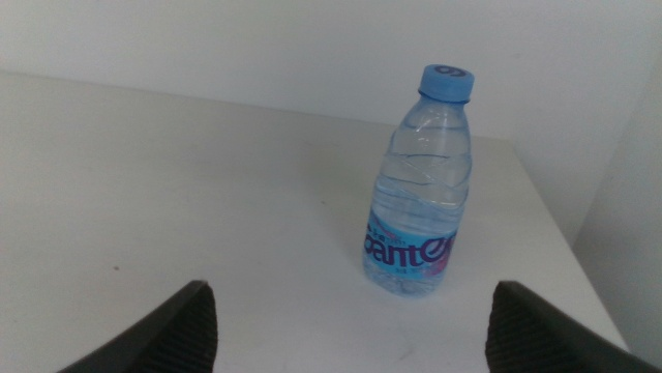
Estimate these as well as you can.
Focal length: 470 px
Operator: What lateral offset separates the bottle from the gripper's fingertips?
1: left: 5.2 centimetres 2: right: 5.2 centimetres
Robot: 2
Operator: Along the gripper's forward direction, how far do the fingertips have left to the bottle?
1: 10.4 centimetres 2: 18.2 centimetres
Robot: 2
